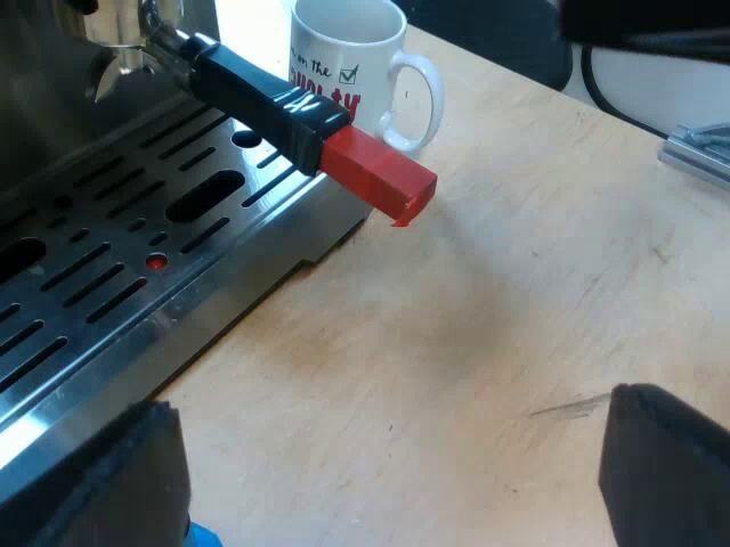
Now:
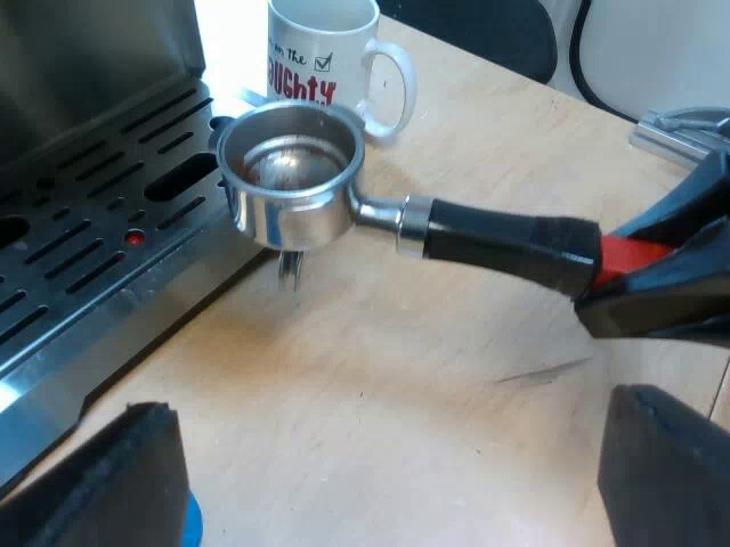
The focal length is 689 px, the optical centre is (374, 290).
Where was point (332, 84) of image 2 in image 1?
[357, 97]
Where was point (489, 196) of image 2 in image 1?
[517, 214]
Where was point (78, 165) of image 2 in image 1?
[96, 183]
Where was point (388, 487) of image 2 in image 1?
[421, 529]
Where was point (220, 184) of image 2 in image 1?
[244, 204]
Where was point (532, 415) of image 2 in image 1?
[568, 451]
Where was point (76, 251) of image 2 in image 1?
[96, 276]
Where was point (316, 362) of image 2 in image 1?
[343, 393]
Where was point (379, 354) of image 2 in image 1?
[408, 384]
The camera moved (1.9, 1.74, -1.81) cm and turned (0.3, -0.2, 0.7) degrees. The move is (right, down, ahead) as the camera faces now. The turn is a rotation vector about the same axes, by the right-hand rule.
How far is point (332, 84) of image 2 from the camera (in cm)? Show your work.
In image 1: (357, 97)
Lens distortion: small
Corrected for the turn = (357, 97) rotated by (-0.3, 0.2, -0.7) degrees = (357, 101)
Parallax in x = 357 - 332 = 25 px
Pixels from centre = 357 - 374 = -17 px
Depth = (focal length * move right - pixels from centre * move ahead) / parallax = (689 * 1.9 - (-17) * (-1.81)) / 25 = (1309.1 - 30.77) / 25 = 1278.33 / 25 = 51.1 cm
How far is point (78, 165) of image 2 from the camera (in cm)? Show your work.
In image 1: (96, 183)
Lens distortion: small
Corrected for the turn = (96, 183) rotated by (-0.3, 0.2, -0.7) degrees = (98, 190)
Parallax in y = 190 - 165 = 25 px
Pixels from centre = 190 - 290 = -100 px
Depth = (focal length * move down - pixels from centre * move ahead) / parallax = (689 * 1.74 - (-100) * (-1.81)) / 25 = (1198.86 - 181) / 25 = 1017.86 / 25 = 40.7 cm
